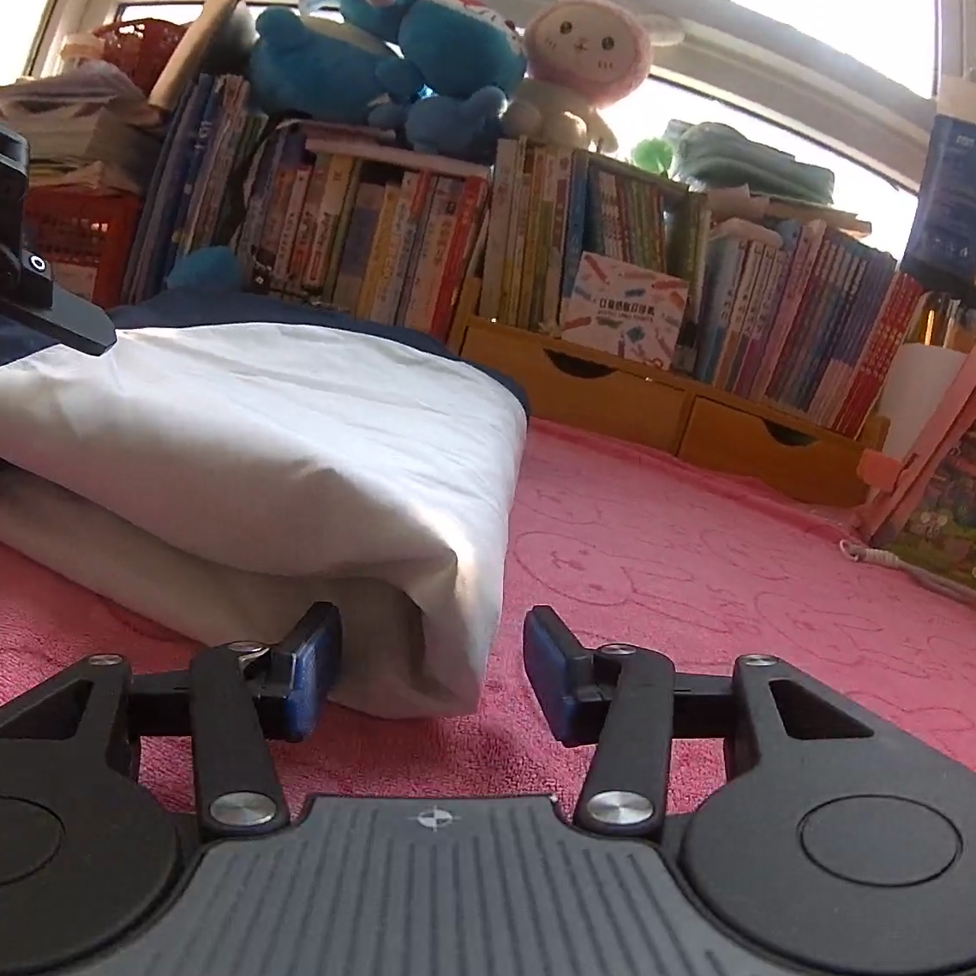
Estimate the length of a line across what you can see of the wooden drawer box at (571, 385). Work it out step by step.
Real size ≈ 7.6 cm
Opposite edges: (561, 422), (581, 349)
Apparent size = √((581 - 561)² + (422 - 349)²) = 76 px
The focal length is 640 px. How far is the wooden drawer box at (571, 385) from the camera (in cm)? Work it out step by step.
Distance = focal length × real size / apparent size = 640 × 7.6 / 76 = 64.0 cm
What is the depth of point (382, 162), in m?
0.626
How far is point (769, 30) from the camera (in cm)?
64.0
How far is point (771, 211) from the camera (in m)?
0.602
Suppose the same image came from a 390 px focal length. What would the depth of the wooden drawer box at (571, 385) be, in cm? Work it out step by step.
Distance = focal length × real size / apparent size = 390 × 7.6 / 76 = 39.0 cm
